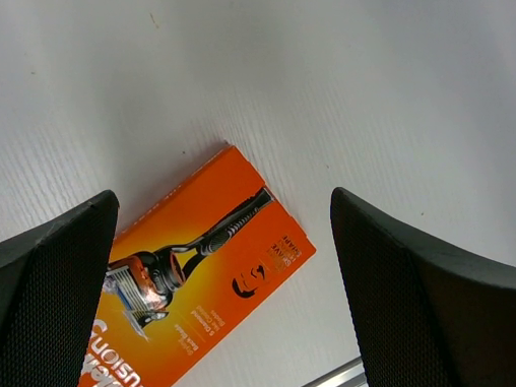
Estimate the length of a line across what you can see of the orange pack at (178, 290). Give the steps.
Physical span: about 9.9 cm
Endpoints: (124, 232), (222, 338)
Span in the image = sqrt((222 - 124)^2 + (338 - 232)^2) = 144 px
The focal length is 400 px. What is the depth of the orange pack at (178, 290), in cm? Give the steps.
Depth = focal length * physical span / span in the image = 400 * 9.9 / 144 = 27.5 cm
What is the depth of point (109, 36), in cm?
26.2
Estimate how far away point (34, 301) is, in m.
0.085
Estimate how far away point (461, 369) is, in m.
0.068
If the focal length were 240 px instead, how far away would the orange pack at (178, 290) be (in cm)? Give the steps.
Depth = focal length * physical span / span in the image = 240 * 9.9 / 144 = 16.5 cm
